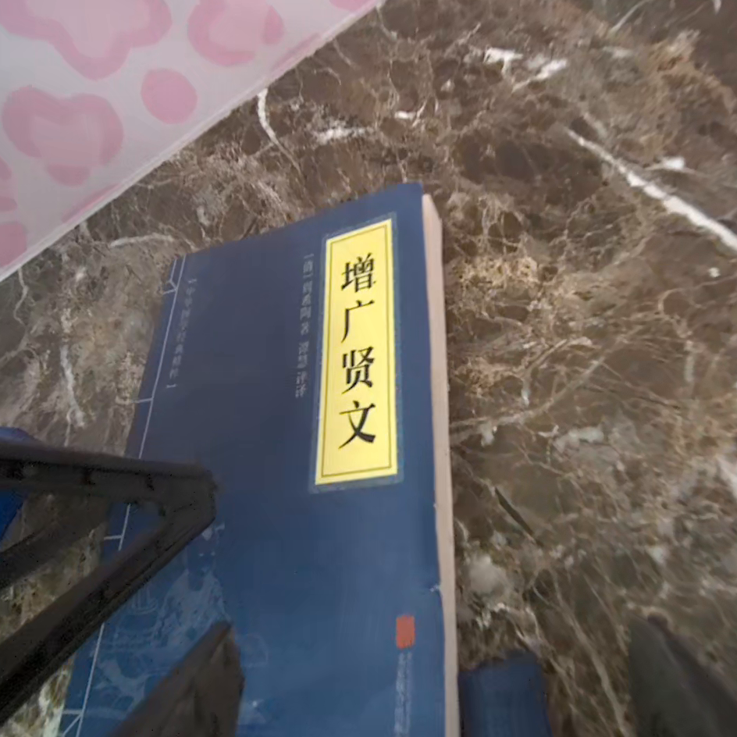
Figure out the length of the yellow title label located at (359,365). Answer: 0.090 meters
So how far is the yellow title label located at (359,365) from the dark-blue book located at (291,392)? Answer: 0.028 meters
